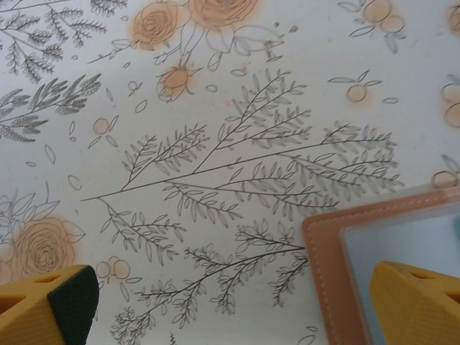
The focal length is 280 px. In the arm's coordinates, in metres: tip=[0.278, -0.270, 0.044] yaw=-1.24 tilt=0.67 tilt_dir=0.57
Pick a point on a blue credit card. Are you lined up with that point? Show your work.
Blue credit card: pixel (422, 238)
Where the gripper would land, going straight down: (247, 264)
Error right in the picture ~ 0.072 m
Error up in the picture ~ 0.010 m
Picture right, in the arm's axes = (cos(yaw), sin(yaw)) = (cos(-1.24), sin(-1.24)) = (0.325, -0.946)
Picture up, in the arm's axes = (-sin(yaw), cos(yaw)) = (0.946, 0.325)
Move = error right * picture right + error up * picture up = 0.072 * (0.325, -0.946) + 0.010 * (0.946, 0.325) = (0.033, -0.065) m
Goal = tip + move = (0.278, -0.270) + (0.033, -0.065) = (0.311, -0.335) m
Distance to move = sqrt(0.033**2 + (-0.065)**2) = 0.073 m
Lined up (within 0.02 m)? 0.073 >= 0.02, so no
